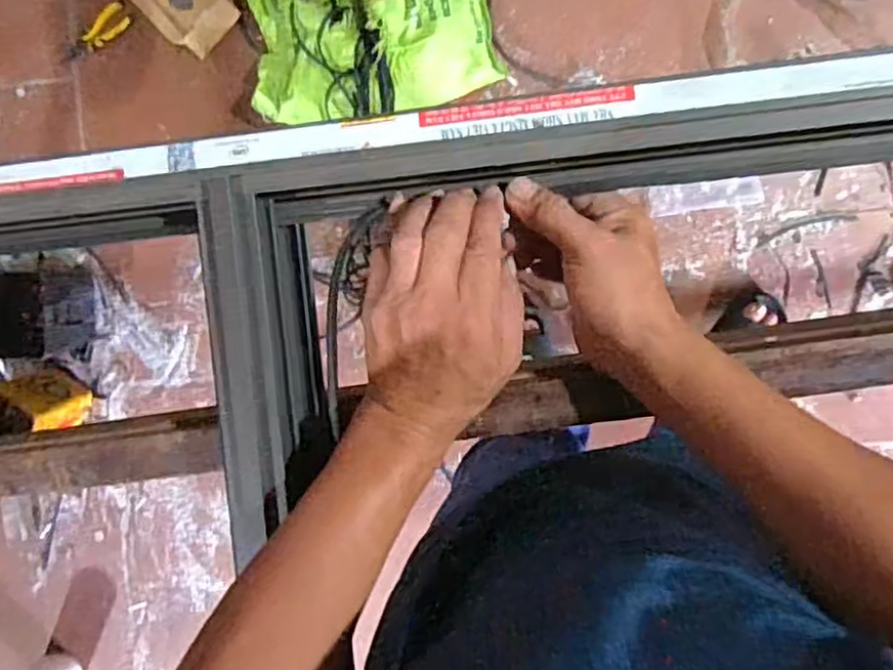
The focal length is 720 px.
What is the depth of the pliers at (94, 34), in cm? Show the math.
Edges: (66, 60), (127, 6)
Physical span across the line of sight ~ 15.7 cm
Apparent span = sqrt((127 - 66)**2 + (60 - 6)**2) = 81 px
Distance = focal length * physical span / apparent span = 720 * 15.7 / 81 = 139.6 cm
